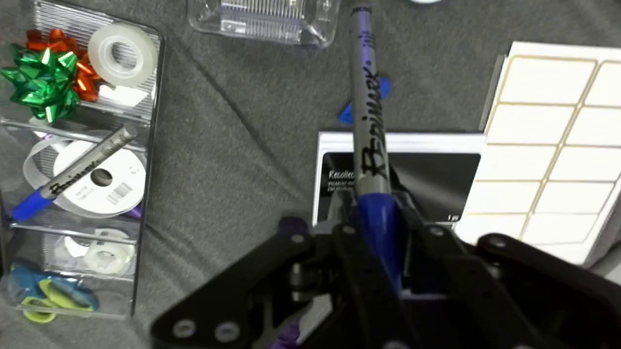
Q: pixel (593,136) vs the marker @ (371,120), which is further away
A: Probably pixel (593,136).
